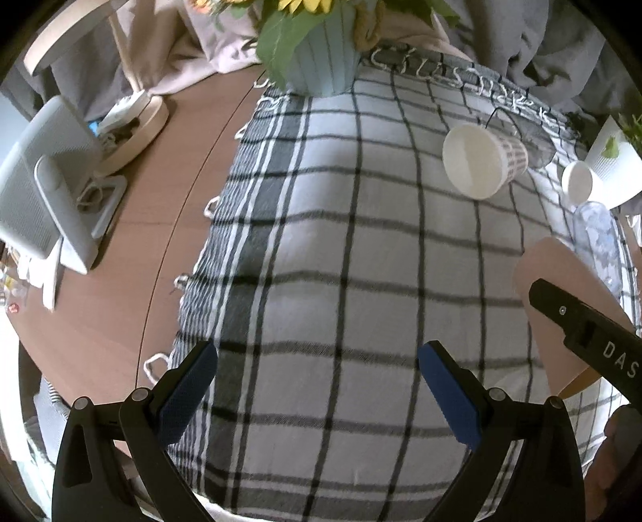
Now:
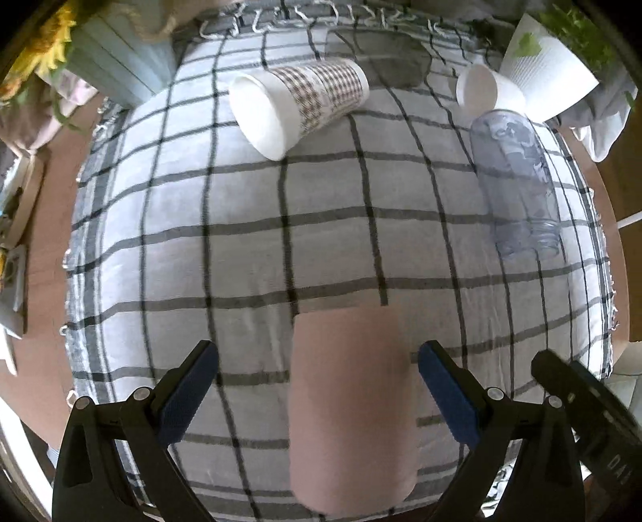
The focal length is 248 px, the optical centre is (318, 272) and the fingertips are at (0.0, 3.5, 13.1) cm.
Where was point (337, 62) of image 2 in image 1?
[511, 140]
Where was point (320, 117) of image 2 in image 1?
[509, 179]
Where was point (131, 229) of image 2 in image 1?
[335, 204]
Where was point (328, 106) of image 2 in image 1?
[514, 173]
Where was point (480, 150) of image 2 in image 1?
[578, 230]
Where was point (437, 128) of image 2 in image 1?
[552, 205]
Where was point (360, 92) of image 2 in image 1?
[524, 168]
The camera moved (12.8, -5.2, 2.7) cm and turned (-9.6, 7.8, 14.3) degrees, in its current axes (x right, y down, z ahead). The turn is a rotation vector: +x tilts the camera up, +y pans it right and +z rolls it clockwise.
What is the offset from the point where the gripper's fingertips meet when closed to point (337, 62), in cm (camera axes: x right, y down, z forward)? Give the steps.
Same point in image 1: (511, 140)
Lens distortion: too large to triangulate
Estimated depth ≈ 13.8 cm
Right of the camera ≈ 1.5 cm
Down from the camera ≈ -16.1 cm
Offset = (right, down, depth) - fingertips = (1.5, -16.1, 13.8) - (0.0, 3.5, 13.1) = (1.5, -19.6, 0.7) cm
If I closed now, would that point be between the fingertips? no
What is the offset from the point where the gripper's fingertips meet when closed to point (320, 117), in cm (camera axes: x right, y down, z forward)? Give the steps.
Same point in image 1: (509, 179)
Lens distortion: too large to triangulate
Estimated depth ≈ 14.6 cm
Right of the camera ≈ 0.1 cm
Down from the camera ≈ -10.6 cm
Offset = (right, down, depth) - fingertips = (0.1, -10.6, 14.6) - (0.0, 3.5, 13.1) = (0.1, -14.1, 1.5) cm
If I closed now, would that point be between the fingertips? no
